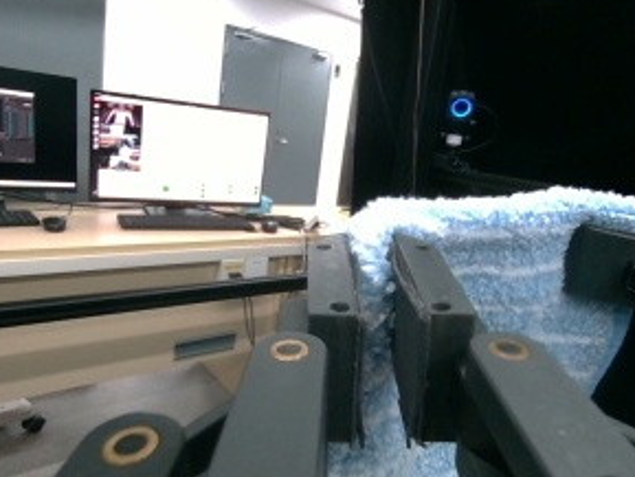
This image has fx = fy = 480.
Input: Quick one: the towel at (510,258) or the spot at pixel (280,150), which is farther out from the camera?
Output: The spot at pixel (280,150) is the farther one.
Input: Who's farther from the camera here, the spot at pixel (482,148) or the spot at pixel (335,49)?
Output: I think the spot at pixel (335,49).
Input: From the camera, how far is the spot at pixel (14,304)?
Output: Close to 2.9 ft.
Input: Determine the distance from the spot at pixel (280,150) to the towel at (510,258).
Output: Looks like 15.5 ft.
Input: How far is the spot at pixel (14,214) from me, looking through this camera?
Output: The camera is 4.5 ft from the spot at pixel (14,214).
Input: Which one is closer up, the spot at pixel (176,176) or the spot at pixel (438,75)?
Output: The spot at pixel (438,75), it seems.
Input: Between the spot at pixel (438,75) and the spot at pixel (14,304), how far is it?
Output: They're about 3.9 ft apart.
